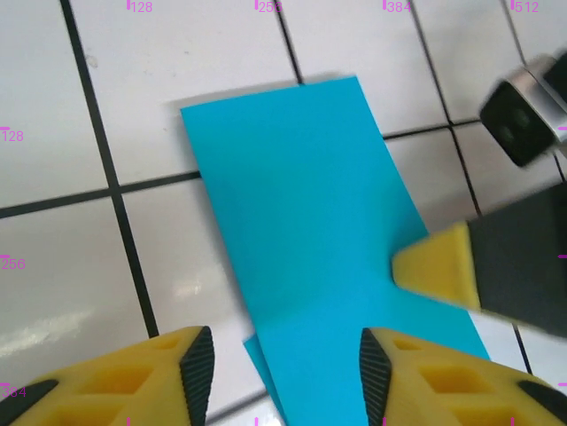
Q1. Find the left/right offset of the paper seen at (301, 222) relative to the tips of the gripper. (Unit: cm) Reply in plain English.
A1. The lateral shift required before the jaws line up with the paper seen at (301, 222) is 0.7 centimeters right.

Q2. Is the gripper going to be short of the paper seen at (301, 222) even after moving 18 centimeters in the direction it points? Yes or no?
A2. no

